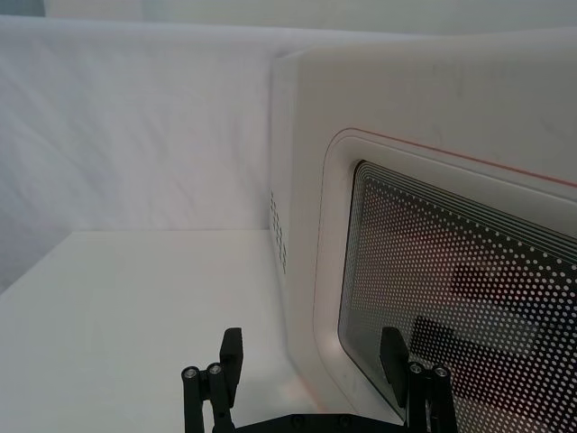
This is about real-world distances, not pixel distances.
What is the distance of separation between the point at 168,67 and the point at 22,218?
31.8 cm

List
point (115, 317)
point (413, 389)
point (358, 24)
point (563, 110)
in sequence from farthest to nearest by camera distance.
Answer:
point (358, 24) > point (115, 317) > point (413, 389) > point (563, 110)

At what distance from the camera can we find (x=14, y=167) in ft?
1.637

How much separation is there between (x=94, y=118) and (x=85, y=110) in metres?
0.014

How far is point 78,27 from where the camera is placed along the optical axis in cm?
44.2

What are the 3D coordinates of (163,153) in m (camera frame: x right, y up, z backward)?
(-0.184, 0.091, -0.514)

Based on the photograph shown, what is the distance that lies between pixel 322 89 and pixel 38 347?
0.336 meters

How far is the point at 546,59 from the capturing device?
10.0cm

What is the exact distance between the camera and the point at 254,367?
310 mm

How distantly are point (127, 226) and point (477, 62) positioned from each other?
0.541 m

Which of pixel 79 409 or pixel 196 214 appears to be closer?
pixel 79 409

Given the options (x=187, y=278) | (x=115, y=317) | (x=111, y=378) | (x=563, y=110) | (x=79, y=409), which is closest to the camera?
(x=563, y=110)

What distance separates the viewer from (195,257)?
487 millimetres

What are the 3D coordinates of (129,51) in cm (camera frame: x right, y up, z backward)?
(-20.8, 21.2, -45.5)

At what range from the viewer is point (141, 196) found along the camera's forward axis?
537 millimetres

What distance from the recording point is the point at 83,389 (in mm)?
285

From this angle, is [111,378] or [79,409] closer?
[79,409]

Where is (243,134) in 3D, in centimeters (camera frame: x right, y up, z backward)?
(-6.8, 11.8, -51.4)

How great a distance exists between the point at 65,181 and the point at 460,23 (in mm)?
675

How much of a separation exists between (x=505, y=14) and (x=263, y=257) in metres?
0.575

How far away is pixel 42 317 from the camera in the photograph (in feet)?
1.187

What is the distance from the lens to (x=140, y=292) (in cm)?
40.8

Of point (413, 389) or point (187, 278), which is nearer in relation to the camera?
point (413, 389)
